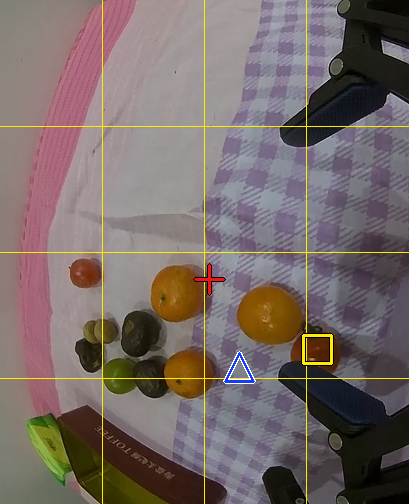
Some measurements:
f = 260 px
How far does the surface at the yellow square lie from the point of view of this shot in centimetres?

Approximately 12.7 centimetres.

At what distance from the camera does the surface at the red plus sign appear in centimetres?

Approximately 19.1 centimetres.

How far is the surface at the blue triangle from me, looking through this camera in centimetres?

Approximately 17.6 centimetres.

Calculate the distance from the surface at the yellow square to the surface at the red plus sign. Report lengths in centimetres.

Approximately 9.5 centimetres.

